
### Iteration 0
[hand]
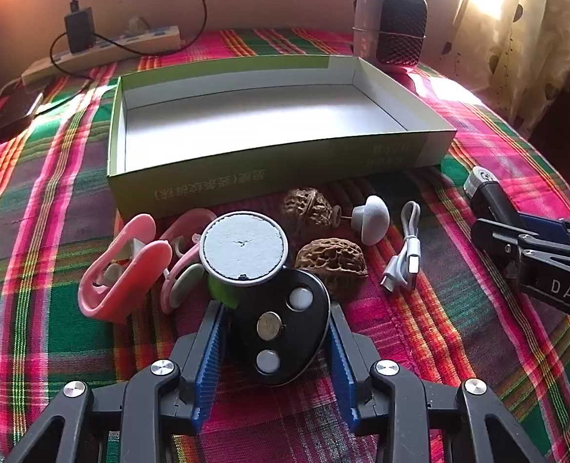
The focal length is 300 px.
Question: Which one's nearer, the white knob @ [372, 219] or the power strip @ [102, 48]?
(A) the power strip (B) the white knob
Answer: B


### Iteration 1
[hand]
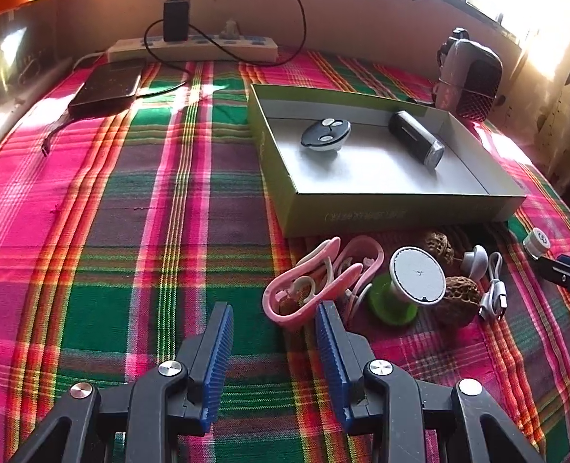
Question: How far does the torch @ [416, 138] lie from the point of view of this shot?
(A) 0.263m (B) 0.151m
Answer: A

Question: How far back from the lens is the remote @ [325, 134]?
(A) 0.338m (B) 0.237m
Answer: B

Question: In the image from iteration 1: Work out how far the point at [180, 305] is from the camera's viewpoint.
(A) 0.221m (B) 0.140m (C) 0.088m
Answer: B

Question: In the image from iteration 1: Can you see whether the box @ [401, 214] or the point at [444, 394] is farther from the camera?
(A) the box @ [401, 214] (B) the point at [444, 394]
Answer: A


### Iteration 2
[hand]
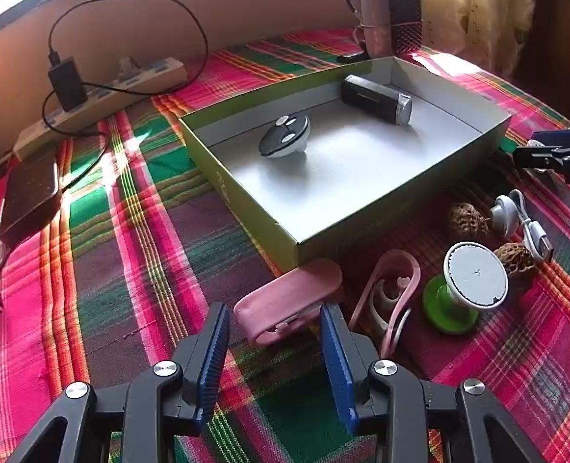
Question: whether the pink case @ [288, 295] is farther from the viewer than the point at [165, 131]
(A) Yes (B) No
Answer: B

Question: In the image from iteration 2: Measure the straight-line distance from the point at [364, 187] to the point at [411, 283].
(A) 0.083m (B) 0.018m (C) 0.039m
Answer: A

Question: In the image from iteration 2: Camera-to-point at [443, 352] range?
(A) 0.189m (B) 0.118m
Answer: B


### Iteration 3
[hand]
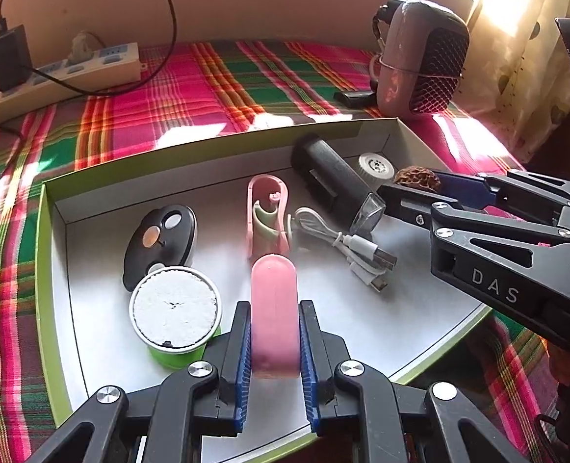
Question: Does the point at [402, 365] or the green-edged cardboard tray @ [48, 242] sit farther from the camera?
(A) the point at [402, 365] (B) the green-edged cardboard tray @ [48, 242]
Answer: A

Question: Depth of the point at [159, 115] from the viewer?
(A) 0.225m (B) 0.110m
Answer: A

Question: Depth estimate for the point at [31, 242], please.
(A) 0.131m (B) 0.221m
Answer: A

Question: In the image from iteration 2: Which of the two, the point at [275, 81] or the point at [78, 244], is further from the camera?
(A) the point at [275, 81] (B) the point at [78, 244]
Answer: A

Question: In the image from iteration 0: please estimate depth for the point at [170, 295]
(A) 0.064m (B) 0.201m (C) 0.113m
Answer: C

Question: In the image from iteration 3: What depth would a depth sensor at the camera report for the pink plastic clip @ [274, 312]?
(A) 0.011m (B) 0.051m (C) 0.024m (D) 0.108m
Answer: D

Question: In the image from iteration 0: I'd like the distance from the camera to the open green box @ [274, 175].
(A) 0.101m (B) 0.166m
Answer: B

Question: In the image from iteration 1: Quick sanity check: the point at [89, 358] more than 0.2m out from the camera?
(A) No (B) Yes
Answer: A

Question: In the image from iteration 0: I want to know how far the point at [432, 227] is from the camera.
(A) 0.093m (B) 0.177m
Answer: B

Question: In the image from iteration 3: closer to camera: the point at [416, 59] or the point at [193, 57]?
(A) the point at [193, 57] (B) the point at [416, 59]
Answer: B

